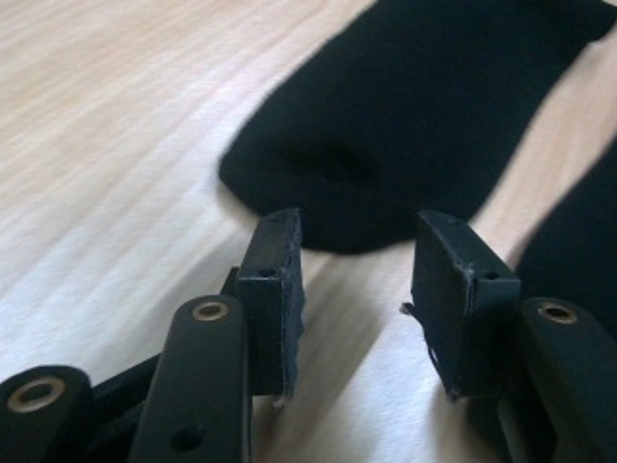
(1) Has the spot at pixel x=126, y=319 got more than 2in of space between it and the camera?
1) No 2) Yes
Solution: 2)
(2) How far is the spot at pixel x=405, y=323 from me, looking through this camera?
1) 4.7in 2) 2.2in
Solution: 1)
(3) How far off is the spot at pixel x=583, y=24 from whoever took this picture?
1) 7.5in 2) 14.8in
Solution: 1)
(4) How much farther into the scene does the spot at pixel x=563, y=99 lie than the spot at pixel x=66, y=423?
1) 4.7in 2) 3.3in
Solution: 1)
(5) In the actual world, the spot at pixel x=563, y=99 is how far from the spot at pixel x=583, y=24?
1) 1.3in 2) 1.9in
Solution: 2)
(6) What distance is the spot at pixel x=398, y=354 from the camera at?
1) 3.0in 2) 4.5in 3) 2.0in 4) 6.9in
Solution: 2)
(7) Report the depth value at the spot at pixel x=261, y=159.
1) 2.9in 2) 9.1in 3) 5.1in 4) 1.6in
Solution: 3)
